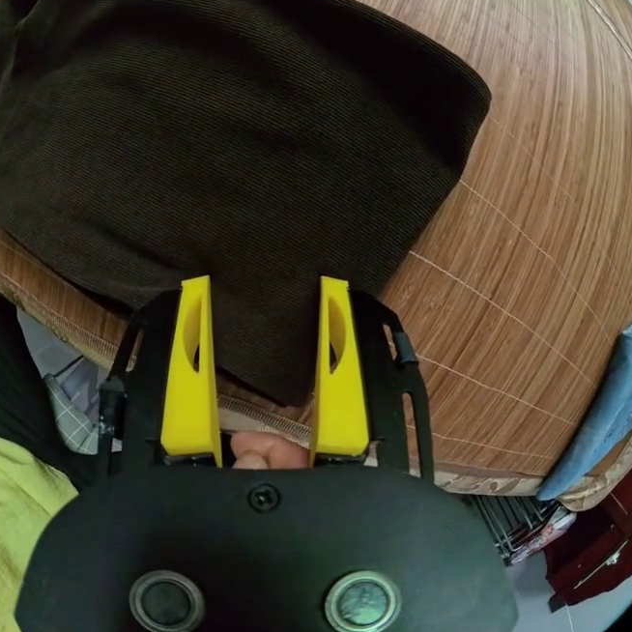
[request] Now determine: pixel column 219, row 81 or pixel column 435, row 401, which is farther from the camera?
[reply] pixel column 435, row 401
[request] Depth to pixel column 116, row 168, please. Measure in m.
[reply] 0.152 m
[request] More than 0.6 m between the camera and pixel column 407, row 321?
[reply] no
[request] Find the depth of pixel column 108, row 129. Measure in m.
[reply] 0.138 m
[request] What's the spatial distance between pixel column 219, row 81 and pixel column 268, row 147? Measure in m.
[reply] 0.063 m
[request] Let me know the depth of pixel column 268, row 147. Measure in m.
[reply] 0.162 m
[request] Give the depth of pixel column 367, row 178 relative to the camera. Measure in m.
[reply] 0.170 m
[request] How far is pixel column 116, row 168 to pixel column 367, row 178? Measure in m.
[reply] 0.194 m
